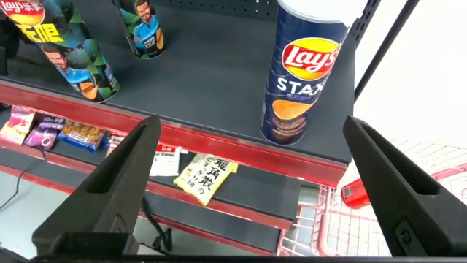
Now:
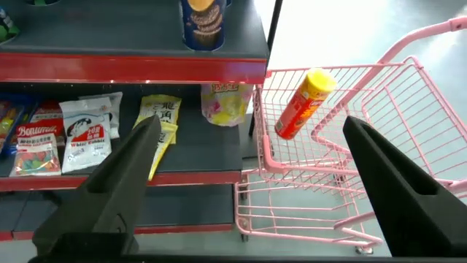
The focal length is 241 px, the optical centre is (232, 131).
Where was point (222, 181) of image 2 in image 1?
[271, 224]
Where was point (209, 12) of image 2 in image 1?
[292, 122]
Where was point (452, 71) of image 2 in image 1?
out of view
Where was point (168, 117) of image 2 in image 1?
hidden
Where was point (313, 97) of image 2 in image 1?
hidden
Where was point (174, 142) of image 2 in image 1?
[234, 171]
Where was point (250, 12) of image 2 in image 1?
[342, 92]
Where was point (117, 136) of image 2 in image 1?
[185, 153]
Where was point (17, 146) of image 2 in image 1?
[108, 143]
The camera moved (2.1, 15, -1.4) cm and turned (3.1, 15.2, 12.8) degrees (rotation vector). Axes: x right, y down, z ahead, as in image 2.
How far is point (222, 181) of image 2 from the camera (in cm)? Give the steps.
Same point in image 1: (271, 224)
Lens distortion: small
With the camera's turn undone = (271, 224) rotated by (-3.1, -15.2, -12.8) degrees = (228, 233)
Shift in y = 233 - 181 = 52 px
Pixels from centre = 233 - 131 = 102 px
Depth = (focal length * move down - pixels from centre * move ahead) / shift = (241 * 15 - 102 * (-1.4)) / 52 = (3615 - (-142.8)) / 52 = 3757.8 / 52 = 72.3 cm
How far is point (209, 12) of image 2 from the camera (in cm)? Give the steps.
Same point in image 1: (292, 122)
Lens distortion: small
With the camera's turn undone = (292, 122) rotated by (-3.1, -15.2, -12.8) degrees = (225, 129)
Shift in y = 129 - 12 = 117 px
Pixels from centre = 129 - 131 = -2 px
Depth = (focal length * move down - pixels from centre * move ahead) / shift = (241 * 15 - (-2) * (-1.4)) / 117 = (3615 - 2.8) / 117 = 3612.2 / 117 = 30.9 cm
